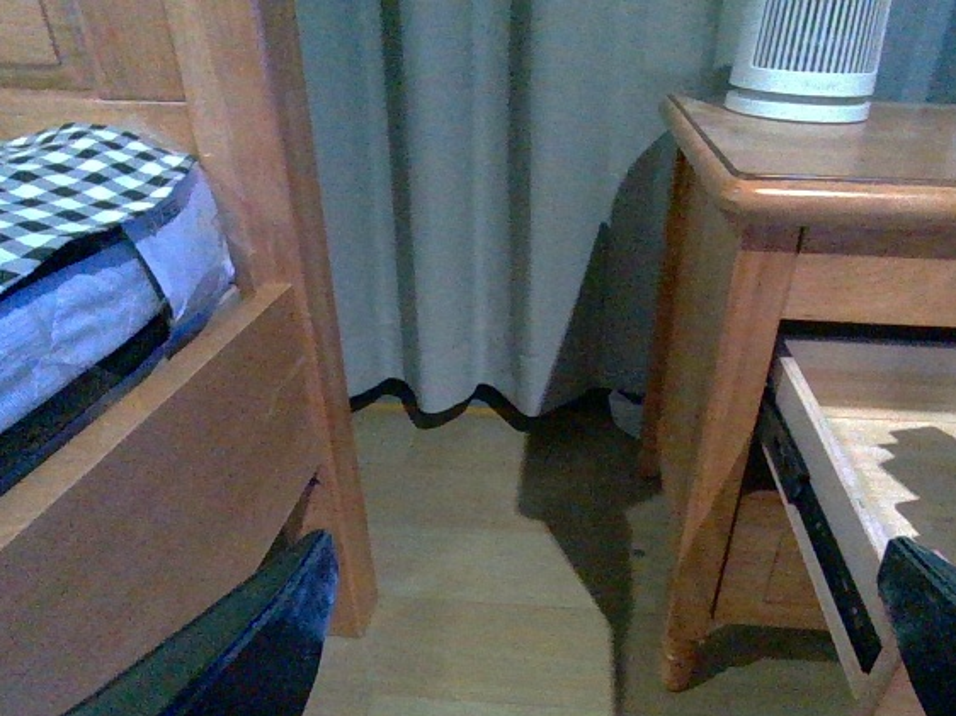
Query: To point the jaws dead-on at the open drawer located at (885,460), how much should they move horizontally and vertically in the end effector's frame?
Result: 18.1 centimeters to the right / 13.9 centimeters down
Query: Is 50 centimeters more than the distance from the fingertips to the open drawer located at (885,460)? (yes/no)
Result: yes
